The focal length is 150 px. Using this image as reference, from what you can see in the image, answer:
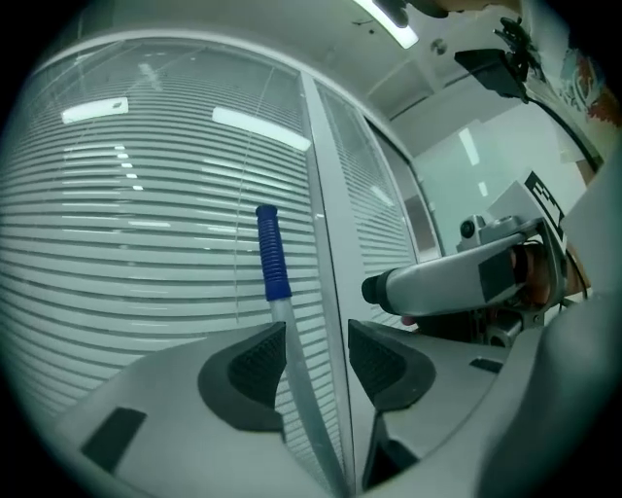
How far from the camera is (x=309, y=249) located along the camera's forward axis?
0.28 m

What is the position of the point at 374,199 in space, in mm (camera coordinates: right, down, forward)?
(209, -175, 485)

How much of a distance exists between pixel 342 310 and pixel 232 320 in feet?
0.61

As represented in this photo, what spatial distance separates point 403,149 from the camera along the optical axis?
1.23 m

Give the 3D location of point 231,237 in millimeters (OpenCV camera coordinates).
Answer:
(-125, -17, 202)

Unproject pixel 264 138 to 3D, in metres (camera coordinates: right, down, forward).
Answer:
(-0.121, -0.265, 0.291)

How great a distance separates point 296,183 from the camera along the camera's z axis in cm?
30.9

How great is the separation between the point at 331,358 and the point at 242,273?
0.712 feet

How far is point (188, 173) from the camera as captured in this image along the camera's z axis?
0.18 meters

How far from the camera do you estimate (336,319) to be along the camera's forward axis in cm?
25.4

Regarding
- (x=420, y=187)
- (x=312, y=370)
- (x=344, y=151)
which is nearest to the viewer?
(x=312, y=370)

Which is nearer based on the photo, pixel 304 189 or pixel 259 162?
pixel 259 162

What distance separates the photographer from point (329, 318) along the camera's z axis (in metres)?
0.26

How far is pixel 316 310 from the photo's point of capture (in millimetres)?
245

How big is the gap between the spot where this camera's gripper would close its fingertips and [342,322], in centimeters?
16.8

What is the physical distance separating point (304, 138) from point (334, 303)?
438 mm

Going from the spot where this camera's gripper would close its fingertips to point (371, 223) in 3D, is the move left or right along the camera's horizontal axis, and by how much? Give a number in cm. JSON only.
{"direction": "right", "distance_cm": 16.2}

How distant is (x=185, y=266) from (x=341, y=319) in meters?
0.26

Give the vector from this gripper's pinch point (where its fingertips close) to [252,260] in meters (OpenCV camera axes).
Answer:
(-0.104, -0.037, 0.101)

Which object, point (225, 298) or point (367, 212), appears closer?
point (225, 298)

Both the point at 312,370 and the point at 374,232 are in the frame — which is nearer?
the point at 312,370

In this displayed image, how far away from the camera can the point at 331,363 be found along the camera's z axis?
0.23 metres

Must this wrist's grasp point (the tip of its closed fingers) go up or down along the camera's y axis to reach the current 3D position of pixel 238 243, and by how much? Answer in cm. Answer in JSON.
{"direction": "up", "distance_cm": 6.2}

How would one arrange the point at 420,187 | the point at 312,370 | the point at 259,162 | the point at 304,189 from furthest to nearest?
the point at 420,187
the point at 304,189
the point at 259,162
the point at 312,370

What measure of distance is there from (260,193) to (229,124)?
208 millimetres

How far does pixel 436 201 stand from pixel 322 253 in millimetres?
1541

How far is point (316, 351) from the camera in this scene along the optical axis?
0.22 meters
